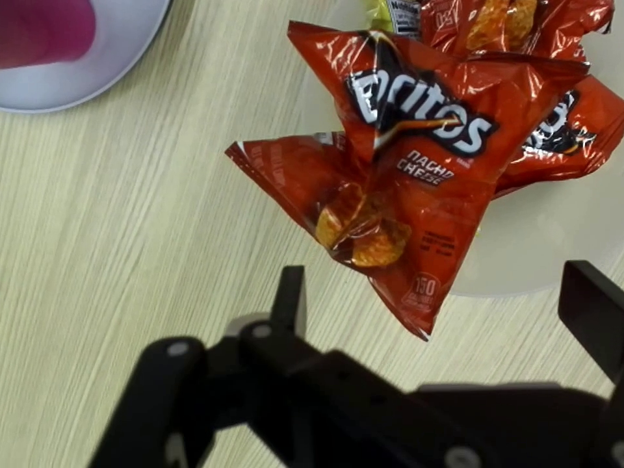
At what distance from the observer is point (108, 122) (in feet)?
1.259

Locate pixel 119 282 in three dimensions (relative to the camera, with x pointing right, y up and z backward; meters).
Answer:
(-0.165, -0.042, -0.421)

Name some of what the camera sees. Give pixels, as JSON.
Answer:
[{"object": "yellow bag", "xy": [392, 16]}]

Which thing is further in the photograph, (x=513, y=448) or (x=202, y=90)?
(x=202, y=90)

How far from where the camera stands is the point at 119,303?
1.399 feet

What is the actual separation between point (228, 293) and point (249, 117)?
14.5 centimetres

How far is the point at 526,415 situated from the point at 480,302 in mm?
286

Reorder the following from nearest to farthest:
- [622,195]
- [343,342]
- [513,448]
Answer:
[513,448], [622,195], [343,342]

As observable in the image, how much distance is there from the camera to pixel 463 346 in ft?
1.217

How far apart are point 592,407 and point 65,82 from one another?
1.307 ft

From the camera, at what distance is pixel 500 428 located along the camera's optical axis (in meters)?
0.085

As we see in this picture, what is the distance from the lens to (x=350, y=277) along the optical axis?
375mm

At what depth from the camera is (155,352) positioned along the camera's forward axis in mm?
109

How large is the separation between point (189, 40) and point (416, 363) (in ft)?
0.993

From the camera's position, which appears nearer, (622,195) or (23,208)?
(622,195)

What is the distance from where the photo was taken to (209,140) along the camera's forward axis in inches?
14.58

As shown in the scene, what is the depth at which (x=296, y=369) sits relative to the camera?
0.096 metres

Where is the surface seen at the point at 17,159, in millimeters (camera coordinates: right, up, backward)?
(-241, 61, -409)
